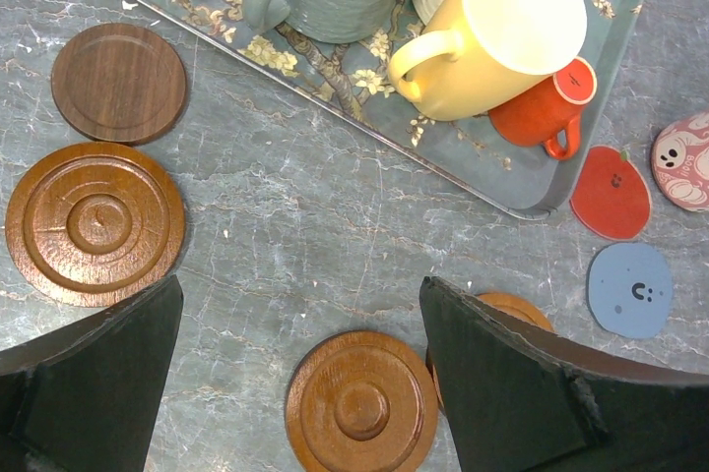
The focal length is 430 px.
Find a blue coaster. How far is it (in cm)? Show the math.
Pixel: (629, 277)
Edge pixels: (630, 243), (630, 337)
Span in pixels = 337 - 243 = 94 px
Real span ≈ 8.0 cm
Distance from the camera = focal length · real span / span in pixels = 430 · 8.0 / 94 = 36.6 cm
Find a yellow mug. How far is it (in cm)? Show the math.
Pixel: (492, 44)
Edge pixels: (390, 60), (571, 60)
Span in pixels = 571 - 390 = 181 px
Real span ≈ 10.4 cm
Distance from the camera = focal length · real span / span in pixels = 430 · 10.4 / 181 = 24.7 cm
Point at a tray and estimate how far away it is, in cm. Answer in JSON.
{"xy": [522, 181], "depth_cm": 35.0}
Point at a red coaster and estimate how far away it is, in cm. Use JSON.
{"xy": [612, 197], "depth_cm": 36.8}
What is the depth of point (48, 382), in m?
0.07
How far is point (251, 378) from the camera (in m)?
0.29
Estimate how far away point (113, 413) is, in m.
0.10
